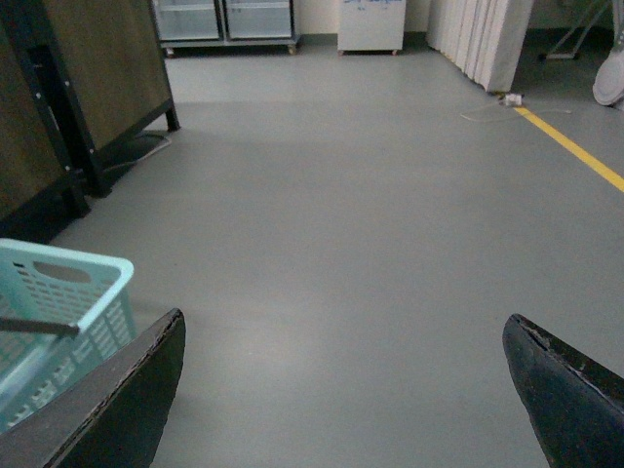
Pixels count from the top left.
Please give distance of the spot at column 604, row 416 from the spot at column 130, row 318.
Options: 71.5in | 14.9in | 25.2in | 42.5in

25.2in

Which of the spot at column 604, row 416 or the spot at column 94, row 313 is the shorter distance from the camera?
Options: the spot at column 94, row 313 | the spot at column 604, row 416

the spot at column 604, row 416

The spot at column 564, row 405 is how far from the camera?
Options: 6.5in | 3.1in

3.1in

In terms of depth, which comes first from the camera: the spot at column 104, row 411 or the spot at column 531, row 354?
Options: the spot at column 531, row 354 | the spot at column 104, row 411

the spot at column 104, row 411

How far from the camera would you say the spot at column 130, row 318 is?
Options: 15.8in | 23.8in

23.8in

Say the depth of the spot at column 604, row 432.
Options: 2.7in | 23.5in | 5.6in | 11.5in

2.7in

